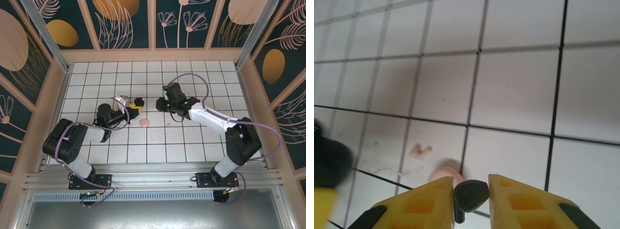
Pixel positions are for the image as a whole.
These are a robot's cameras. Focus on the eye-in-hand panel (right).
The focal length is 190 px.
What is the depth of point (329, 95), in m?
0.394
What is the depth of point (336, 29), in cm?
42.1
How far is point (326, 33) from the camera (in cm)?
43.7
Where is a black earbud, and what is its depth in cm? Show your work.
Position in the image: (471, 195)
Endpoints: (456, 186), (477, 209)
Apparent size = sqrt((477 - 456)^2 + (209 - 186)^2) = 31 px
Real size ≈ 1.6 cm
Distance from the camera = focal length * real size / apparent size = 190 * 1.6 / 31 = 9.8 cm
